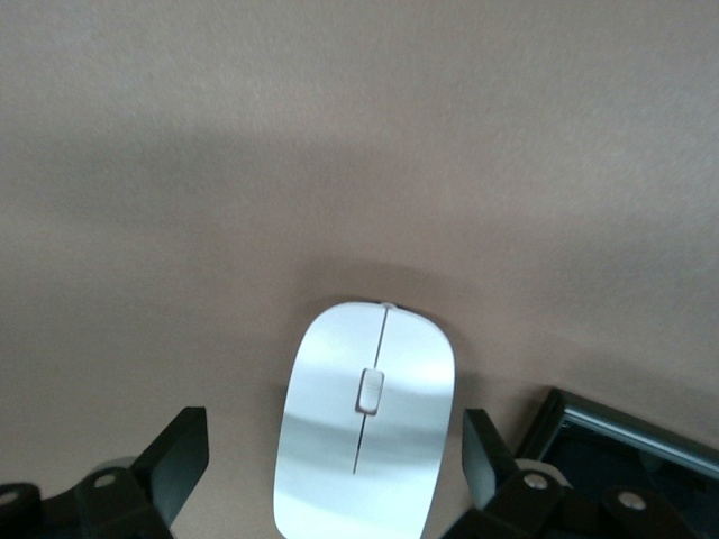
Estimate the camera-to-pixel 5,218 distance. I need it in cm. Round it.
17 centimeters
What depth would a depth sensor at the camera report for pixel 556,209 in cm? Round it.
14 centimeters
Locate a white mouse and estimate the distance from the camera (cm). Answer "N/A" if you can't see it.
366,421, 14 centimeters
